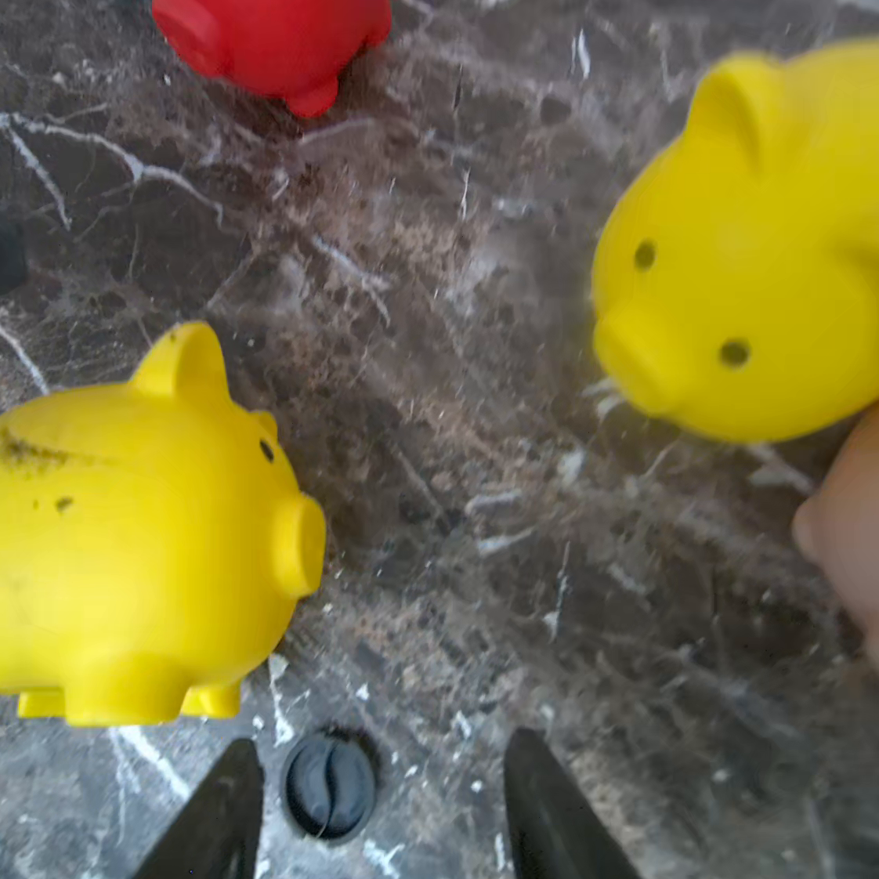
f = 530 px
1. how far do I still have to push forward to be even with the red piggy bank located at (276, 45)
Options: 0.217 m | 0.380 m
0.217 m
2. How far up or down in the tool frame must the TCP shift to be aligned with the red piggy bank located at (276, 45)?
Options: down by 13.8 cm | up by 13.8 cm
up by 13.8 cm
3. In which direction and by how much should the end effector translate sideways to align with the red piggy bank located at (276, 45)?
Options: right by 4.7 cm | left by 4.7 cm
left by 4.7 cm
